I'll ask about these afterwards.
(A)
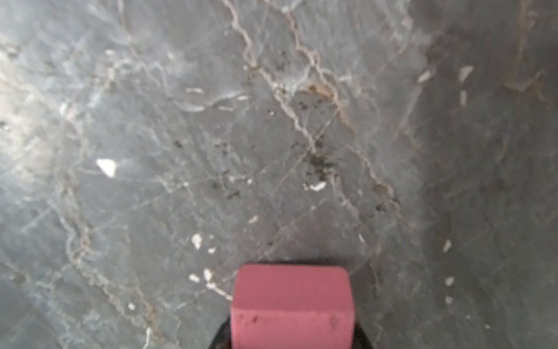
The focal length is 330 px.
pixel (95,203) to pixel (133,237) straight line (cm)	1.2
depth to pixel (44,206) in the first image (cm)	8.0
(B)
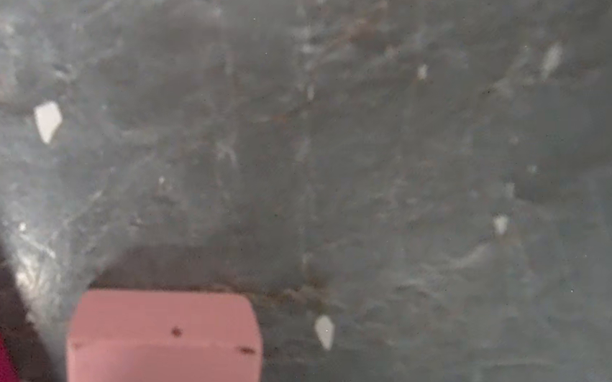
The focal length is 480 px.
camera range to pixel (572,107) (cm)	8.9
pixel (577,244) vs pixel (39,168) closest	pixel (39,168)
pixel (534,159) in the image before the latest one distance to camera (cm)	9.2
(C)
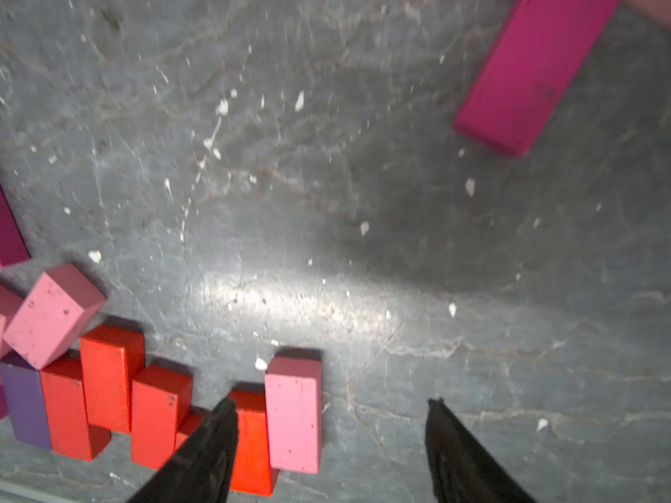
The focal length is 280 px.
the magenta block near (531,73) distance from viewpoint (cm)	10.2
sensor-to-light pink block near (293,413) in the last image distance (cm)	15.4
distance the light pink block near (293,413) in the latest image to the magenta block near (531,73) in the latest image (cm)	17.9
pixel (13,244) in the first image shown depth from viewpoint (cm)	8.3
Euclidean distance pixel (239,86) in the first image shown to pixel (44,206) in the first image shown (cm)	5.2
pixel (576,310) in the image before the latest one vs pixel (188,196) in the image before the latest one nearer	pixel (188,196) in the image before the latest one
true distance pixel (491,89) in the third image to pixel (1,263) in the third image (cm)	26.0
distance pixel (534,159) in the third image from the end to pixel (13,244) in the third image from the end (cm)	13.8
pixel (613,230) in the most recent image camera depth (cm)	12.4
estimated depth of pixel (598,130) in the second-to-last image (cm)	9.2
